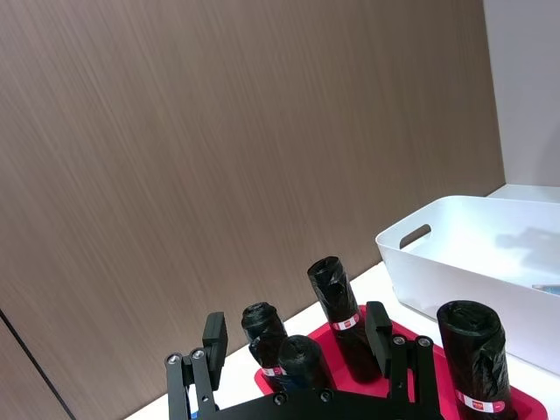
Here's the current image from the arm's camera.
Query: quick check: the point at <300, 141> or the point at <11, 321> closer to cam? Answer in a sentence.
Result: It's the point at <11, 321>.
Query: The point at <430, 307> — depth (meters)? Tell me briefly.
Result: Approximately 0.497 m.
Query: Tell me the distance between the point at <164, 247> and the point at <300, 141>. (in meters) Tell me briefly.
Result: 0.280 m or so.
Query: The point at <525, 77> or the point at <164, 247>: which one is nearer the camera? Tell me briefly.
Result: The point at <164, 247>, by the look of it.
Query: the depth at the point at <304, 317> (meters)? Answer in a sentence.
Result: The camera is 0.619 m from the point at <304, 317>.
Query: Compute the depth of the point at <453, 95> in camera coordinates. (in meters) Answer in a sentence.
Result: I'd say 0.735 m.
